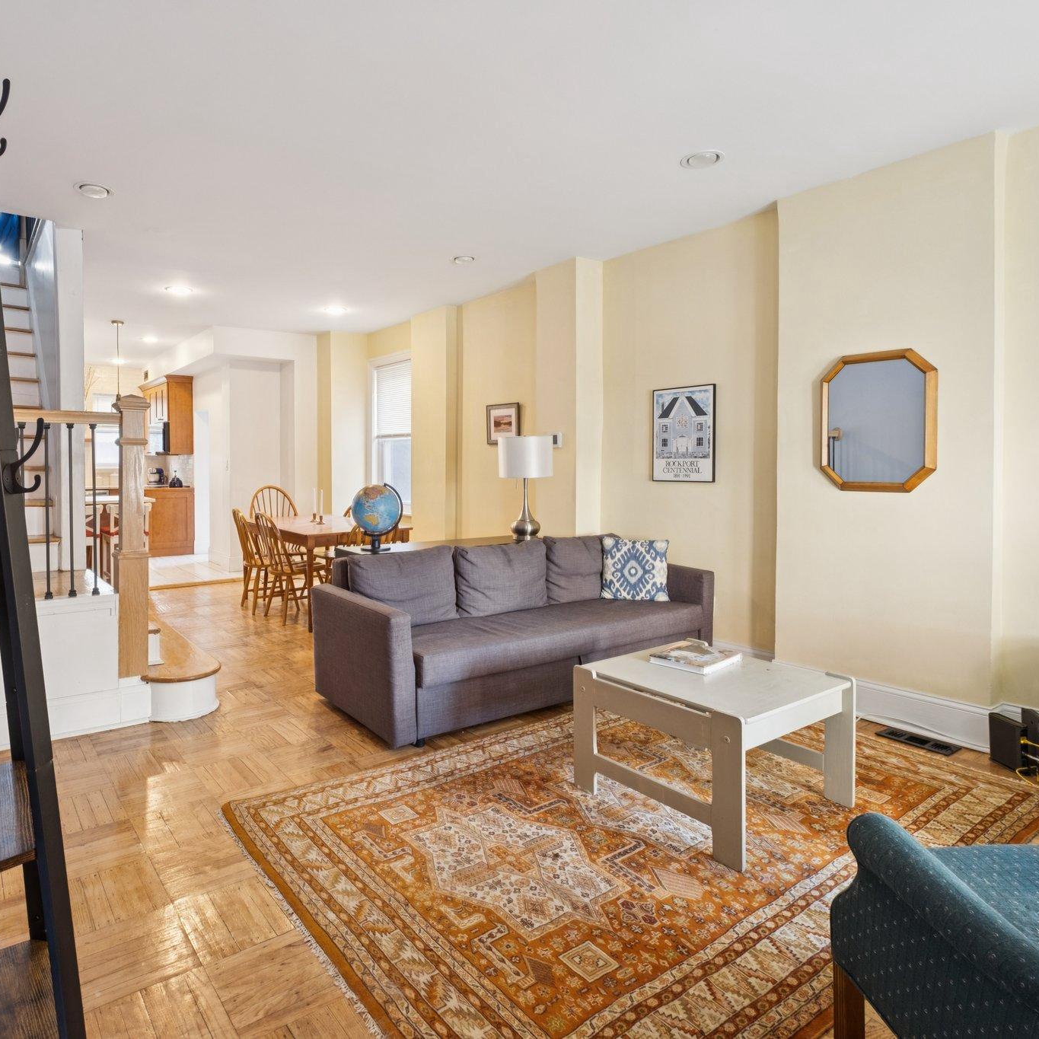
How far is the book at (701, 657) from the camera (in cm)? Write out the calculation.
Endpoints: (657, 647), (732, 665)
Actual size ~ 31.6 cm
Size in pixels = sqrt((732 - 657)**2 + (665 - 647)**2) = 77 px
Focal length ~ 650 px
Distance = focal length * actual size / size in pixels = 650 * 31.6 / 77 = 266.8 cm
